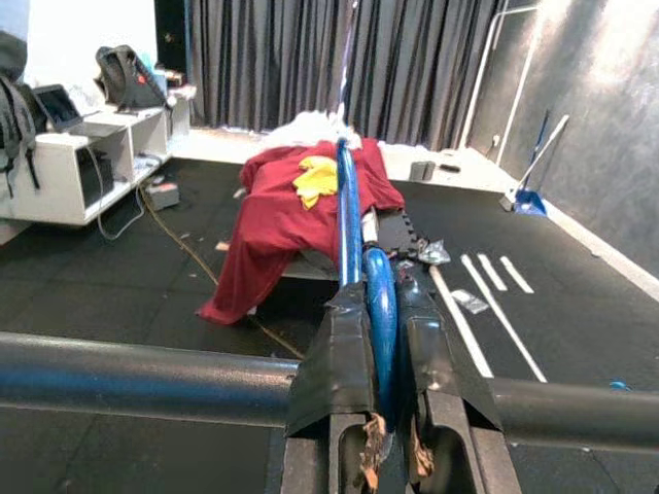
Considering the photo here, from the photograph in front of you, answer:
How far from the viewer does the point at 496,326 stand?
153.8 cm

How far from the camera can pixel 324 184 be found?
1312 millimetres

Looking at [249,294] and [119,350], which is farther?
[249,294]

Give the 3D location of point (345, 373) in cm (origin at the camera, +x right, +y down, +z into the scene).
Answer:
(0.2, 2.2, 6.8)

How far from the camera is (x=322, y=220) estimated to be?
4.038ft

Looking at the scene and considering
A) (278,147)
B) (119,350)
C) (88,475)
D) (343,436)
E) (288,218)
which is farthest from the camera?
(278,147)

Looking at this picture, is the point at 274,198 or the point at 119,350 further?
the point at 274,198

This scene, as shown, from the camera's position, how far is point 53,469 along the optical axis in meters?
0.912

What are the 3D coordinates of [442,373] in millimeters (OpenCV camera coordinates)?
(19, 22, 70)

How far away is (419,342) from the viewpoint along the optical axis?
0.251ft

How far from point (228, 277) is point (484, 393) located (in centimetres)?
129.0

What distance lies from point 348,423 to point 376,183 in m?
1.319

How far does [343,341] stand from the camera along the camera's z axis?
75mm

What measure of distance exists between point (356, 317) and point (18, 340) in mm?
120

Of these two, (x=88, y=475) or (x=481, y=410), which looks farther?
(x=88, y=475)

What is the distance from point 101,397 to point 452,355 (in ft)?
0.365

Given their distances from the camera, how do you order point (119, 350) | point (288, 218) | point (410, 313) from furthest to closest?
1. point (288, 218)
2. point (119, 350)
3. point (410, 313)

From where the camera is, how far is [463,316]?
156.5cm

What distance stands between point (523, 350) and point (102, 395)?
5.066ft

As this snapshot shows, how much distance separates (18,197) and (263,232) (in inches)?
39.50

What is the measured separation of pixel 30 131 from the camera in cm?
139.8

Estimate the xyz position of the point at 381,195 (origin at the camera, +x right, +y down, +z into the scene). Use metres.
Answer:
(0.158, -0.149, 1.328)

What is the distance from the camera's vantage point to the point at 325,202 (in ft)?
4.179
